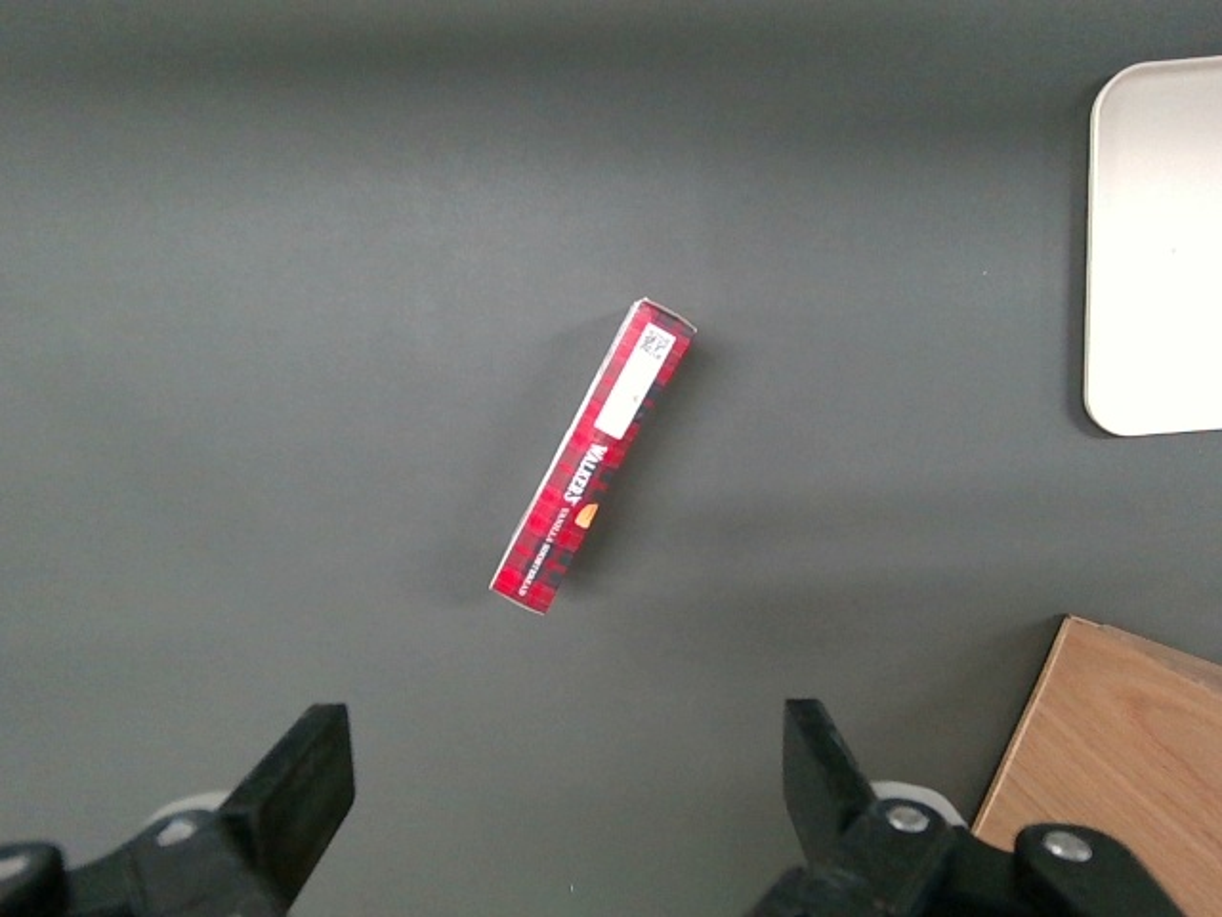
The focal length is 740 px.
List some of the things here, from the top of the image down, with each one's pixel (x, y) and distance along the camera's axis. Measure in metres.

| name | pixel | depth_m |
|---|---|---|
| white plastic tray | [1154, 342] | 0.548 |
| red plaid Walkers box | [650, 344] | 0.458 |

